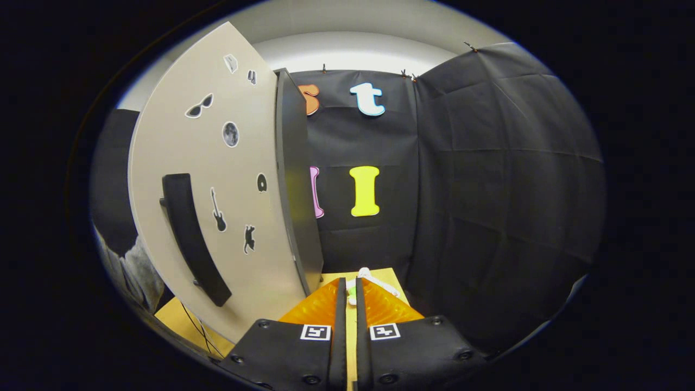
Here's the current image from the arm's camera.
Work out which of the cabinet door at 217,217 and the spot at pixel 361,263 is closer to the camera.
the cabinet door at 217,217
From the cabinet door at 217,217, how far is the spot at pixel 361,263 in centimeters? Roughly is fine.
around 102 cm
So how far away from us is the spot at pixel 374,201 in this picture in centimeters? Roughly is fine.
around 97 cm
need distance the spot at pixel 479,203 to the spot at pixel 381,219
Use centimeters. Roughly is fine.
around 56 cm
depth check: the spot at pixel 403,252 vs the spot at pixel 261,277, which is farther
the spot at pixel 403,252
